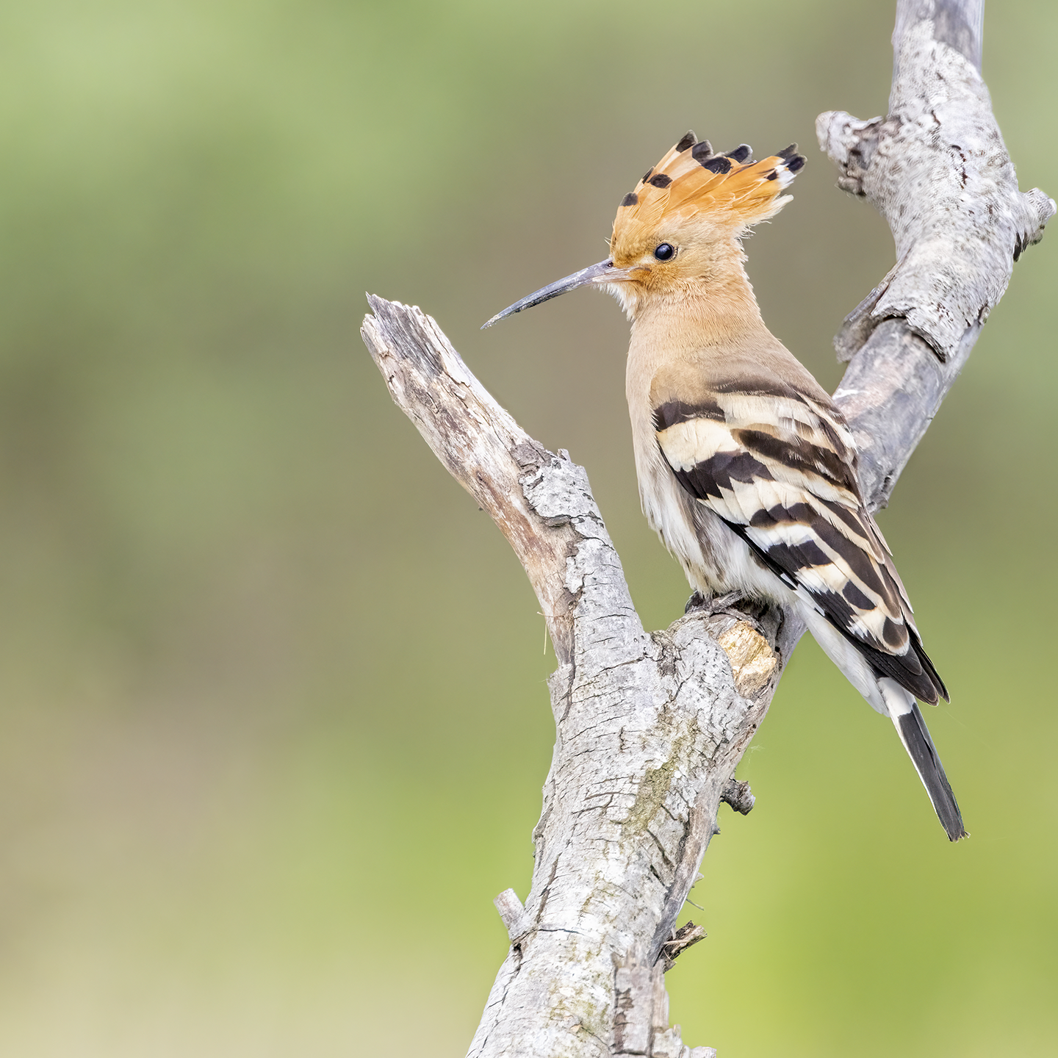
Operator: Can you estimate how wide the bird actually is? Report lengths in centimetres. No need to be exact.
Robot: I'd say 7 centimetres.
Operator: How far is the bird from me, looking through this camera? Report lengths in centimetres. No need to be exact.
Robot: It's about 59 centimetres away.
